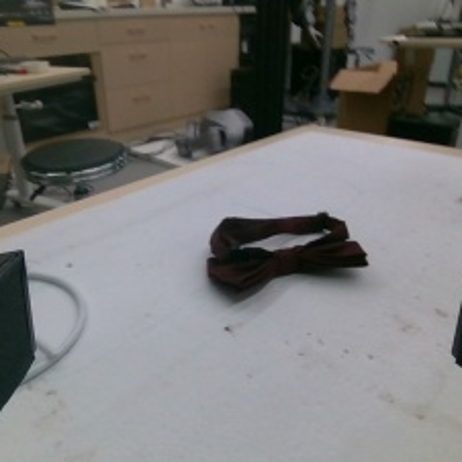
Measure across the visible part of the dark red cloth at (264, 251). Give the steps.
Real span ≈ 11.4 cm
Endpoints: (212, 254), (360, 247)
Apparent span = √((360 - 212)² + (254 - 247)²) = 148 px
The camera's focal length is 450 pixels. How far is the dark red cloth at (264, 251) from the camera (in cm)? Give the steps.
Depth = focal length × real span / apparent span = 450 × 11.4 / 148 = 34.7 cm
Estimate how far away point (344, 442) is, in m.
0.215
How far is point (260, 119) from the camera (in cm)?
260.4
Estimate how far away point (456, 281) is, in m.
0.337
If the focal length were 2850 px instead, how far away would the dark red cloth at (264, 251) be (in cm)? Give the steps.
Depth = focal length × real span / apparent span = 2850 × 11.4 / 148 = 219.5 cm
